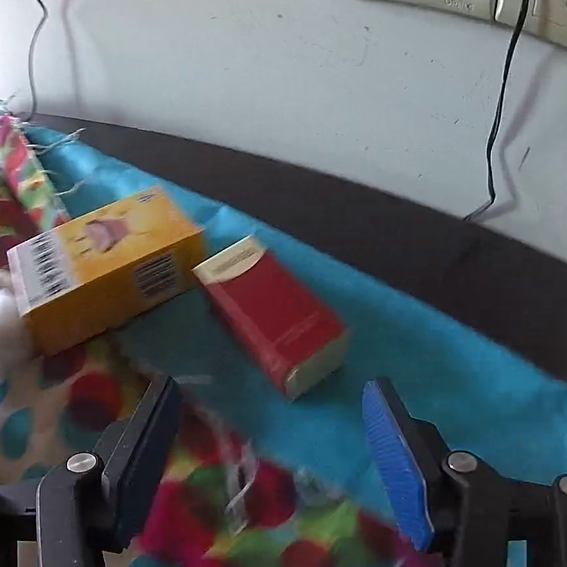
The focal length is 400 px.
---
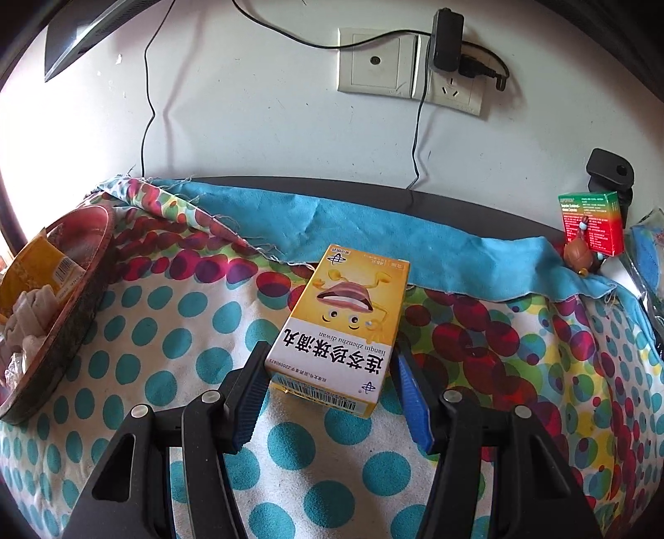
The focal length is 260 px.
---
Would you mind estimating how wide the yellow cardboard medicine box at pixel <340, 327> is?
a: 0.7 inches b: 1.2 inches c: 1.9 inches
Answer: c
